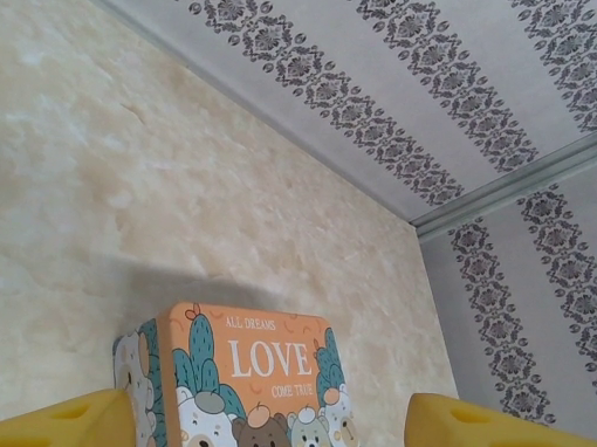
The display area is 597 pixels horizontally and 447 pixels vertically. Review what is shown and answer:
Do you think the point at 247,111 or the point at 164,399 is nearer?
the point at 164,399

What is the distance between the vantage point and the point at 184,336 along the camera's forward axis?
0.278 metres

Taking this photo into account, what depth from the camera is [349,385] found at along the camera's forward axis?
0.515 m

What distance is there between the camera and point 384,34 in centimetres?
59.6

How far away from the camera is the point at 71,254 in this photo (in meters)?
0.322

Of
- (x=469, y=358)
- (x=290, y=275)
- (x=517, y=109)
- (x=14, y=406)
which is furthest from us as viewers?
(x=469, y=358)

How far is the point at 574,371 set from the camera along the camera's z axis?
701mm

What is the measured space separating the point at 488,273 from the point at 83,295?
72.2 centimetres

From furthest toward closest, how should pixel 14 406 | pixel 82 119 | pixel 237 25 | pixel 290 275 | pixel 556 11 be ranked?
1. pixel 556 11
2. pixel 237 25
3. pixel 290 275
4. pixel 82 119
5. pixel 14 406

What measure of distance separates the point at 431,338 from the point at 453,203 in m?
0.291

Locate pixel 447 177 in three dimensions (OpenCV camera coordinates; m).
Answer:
(0.266, -0.082, 0.851)

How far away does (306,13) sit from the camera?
55.8cm

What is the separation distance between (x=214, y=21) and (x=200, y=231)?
268mm

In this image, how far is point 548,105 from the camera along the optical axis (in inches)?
28.73

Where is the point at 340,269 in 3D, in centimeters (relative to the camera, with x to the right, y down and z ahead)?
(5.4, 6.1, 61.1)

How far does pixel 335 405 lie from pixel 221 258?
173 millimetres

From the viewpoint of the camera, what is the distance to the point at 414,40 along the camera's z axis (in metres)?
0.608

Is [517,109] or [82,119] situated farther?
[517,109]

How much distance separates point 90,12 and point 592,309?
30.80 inches

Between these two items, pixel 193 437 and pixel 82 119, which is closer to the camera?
pixel 193 437

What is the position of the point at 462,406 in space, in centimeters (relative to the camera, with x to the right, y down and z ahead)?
(3.0, 3.4, 8.5)

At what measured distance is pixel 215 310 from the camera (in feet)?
1.011

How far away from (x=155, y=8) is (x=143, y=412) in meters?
0.442
